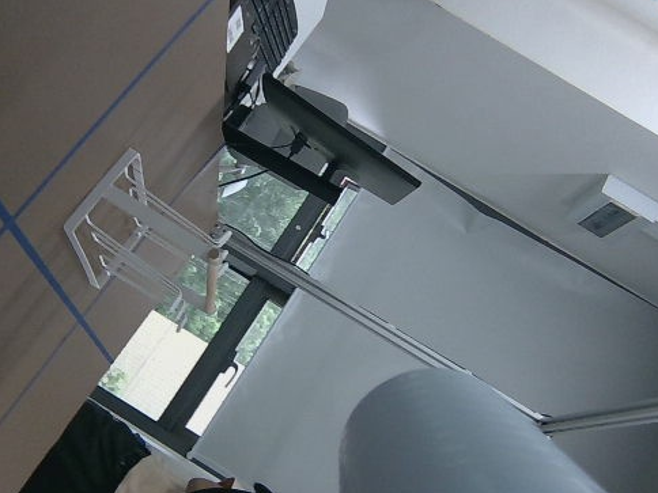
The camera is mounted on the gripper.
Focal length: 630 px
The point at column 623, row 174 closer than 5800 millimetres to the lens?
yes
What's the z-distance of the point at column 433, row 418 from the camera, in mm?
Around 201 millimetres.
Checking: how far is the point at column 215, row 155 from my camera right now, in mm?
1146 millimetres from the camera.
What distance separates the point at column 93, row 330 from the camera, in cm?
Estimated at 107.0 centimetres.
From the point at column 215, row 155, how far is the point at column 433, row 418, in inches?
roughly 39.4 inches
